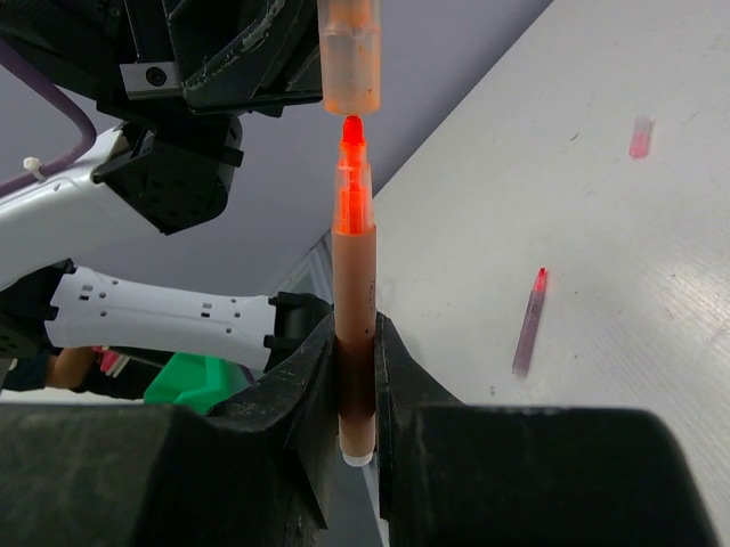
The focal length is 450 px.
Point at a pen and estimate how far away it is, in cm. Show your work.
Position in the image: (526, 344)
Endpoints: (519, 375), (542, 268)
Apparent span = √((542 − 519)² + (375 − 268)²) = 109 px
Actual span ≈ 10.5 cm
Depth = focal length × actual span / apparent span = 450 × 10.5 / 109 = 43.3 cm
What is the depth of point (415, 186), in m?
0.65
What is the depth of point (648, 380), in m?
0.33
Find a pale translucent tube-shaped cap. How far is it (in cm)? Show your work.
Position in the image: (348, 22)
Endpoints: (321, 58), (380, 58)
Apparent span = 380 − 321 = 59 px
Actual span ≈ 1.2 cm
Depth = focal length × actual span / apparent span = 450 × 1.2 / 59 = 9.2 cm
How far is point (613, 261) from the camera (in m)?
0.39
